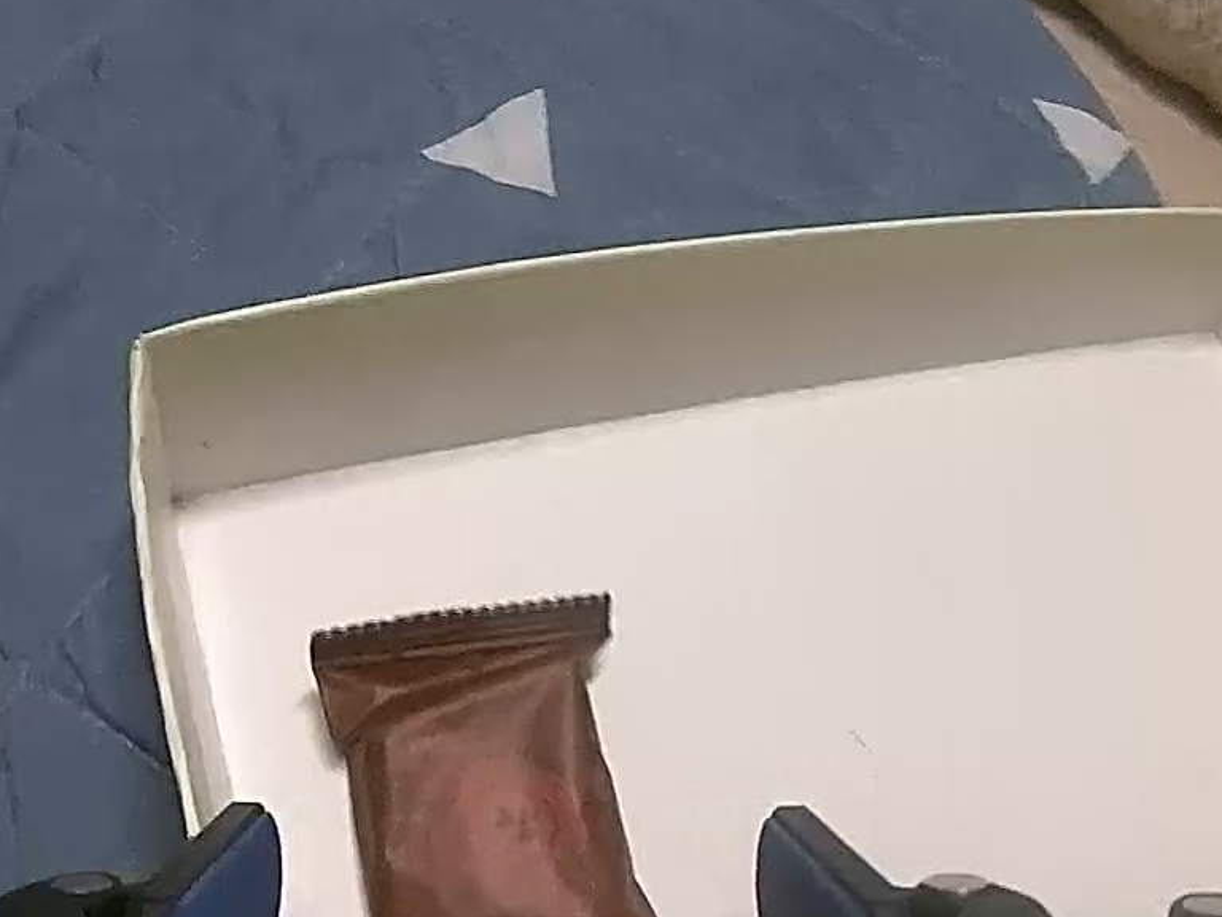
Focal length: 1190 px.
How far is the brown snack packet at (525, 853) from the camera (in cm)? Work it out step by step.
Real size ~ 4.6 cm
Edge pixels: (360, 883), (625, 835)
Apparent size = sqrt((625 - 360)**2 + (883 - 835)**2) = 269 px
Depth = focal length * real size / apparent size = 1190 * 4.6 / 269 = 20.3 cm
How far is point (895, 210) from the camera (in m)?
0.312
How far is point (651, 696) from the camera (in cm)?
23.3
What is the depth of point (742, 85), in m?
0.323
